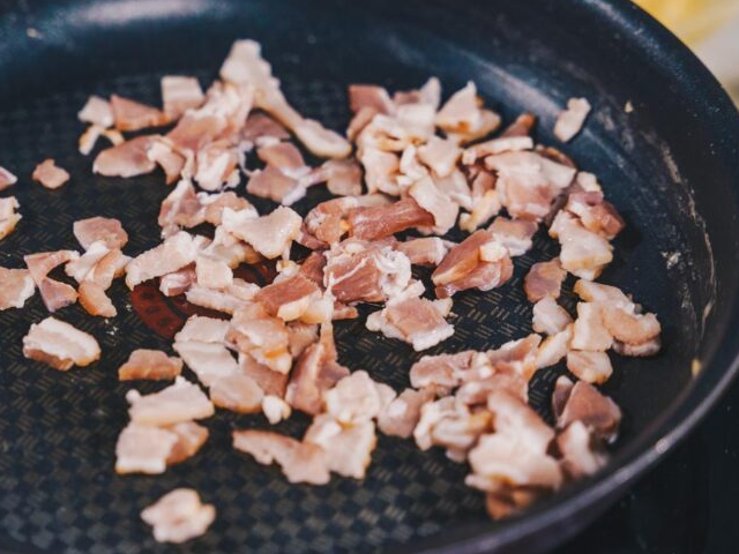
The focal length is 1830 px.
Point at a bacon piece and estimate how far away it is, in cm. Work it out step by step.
Pixel: (284, 455)
Edge pixels: (231, 433), (328, 473)
Size in pixels = √((328 − 231)² + (473 − 433)²) = 105 px
Physical size ≈ 2.7 cm
Distance from the camera = focal length × physical size / size in pixels = 1830 × 2.7 / 105 = 47.1 cm
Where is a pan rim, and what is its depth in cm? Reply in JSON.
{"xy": [434, 544], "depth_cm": 41.8}
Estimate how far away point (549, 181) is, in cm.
54.7
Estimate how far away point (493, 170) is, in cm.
55.1
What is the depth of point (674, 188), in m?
0.535
